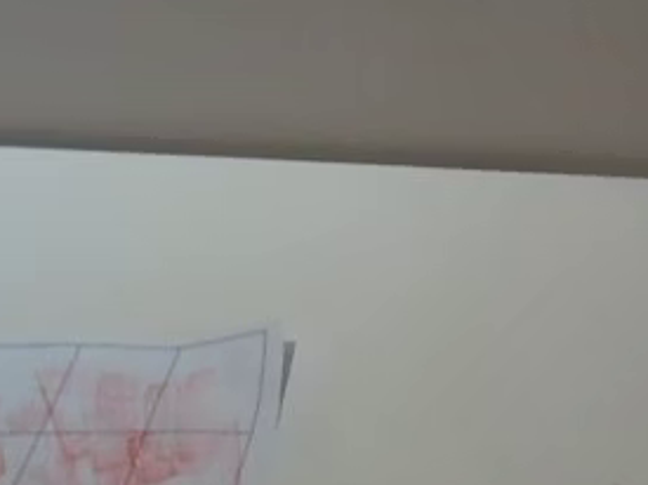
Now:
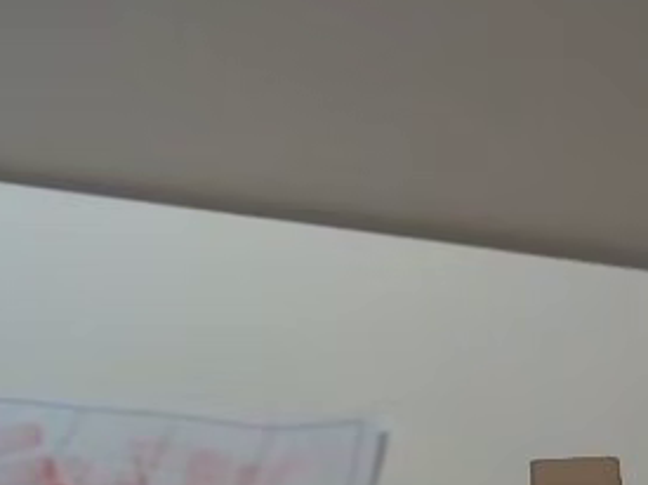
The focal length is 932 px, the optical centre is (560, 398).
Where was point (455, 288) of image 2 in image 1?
[350, 204]
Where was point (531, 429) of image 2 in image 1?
[432, 325]
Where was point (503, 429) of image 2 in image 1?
[405, 328]
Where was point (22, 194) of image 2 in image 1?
out of view
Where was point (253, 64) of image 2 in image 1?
out of view
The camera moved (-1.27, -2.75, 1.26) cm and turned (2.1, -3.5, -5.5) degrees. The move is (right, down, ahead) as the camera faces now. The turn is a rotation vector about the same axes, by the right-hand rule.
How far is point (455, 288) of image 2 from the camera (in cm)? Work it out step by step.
Match in image 1: (350, 204)
Lens distortion: small
With the camera's turn undone = (350, 204) rotated by (-2.1, 3.5, 5.5) degrees = (428, 225)
Disparity in y = 225 − 288 = -63 px
Pixels from centre = 225 − 398 = -173 px
Depth = (focal length × move down − pixels from centre × move ahead) / disparity = (932 × (-2.75) − (-173) × 1.26) / (-63) = (-2563 − (-217.98)) / (-63) = -2345.02 / (-63) = 37.2 cm
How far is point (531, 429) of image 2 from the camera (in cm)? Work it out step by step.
Match in image 1: (432, 325)
Lens distortion: small
With the camera's turn undone = (432, 325) rotated by (-2.1, 3.5, 5.5) degrees = (496, 350)
Disparity in y = 350 − 429 = -79 px
Pixels from centre = 350 − 398 = -48 px
Depth = (focal length × move down − pixels from centre × move ahead) / disparity = (932 × (-2.75) − (-48) × 1.26) / (-79) = (-2563 − (-60.48)) / (-79) = -2502.52 / (-79) = 31.7 cm
